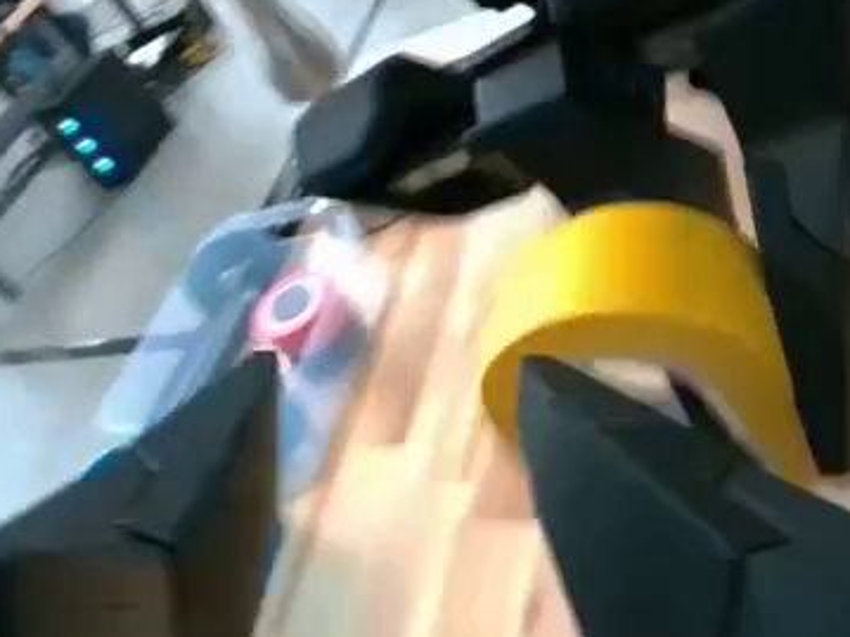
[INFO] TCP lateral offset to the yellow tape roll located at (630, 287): 1.4in to the right.
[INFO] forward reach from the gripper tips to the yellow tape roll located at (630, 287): 0.6in.
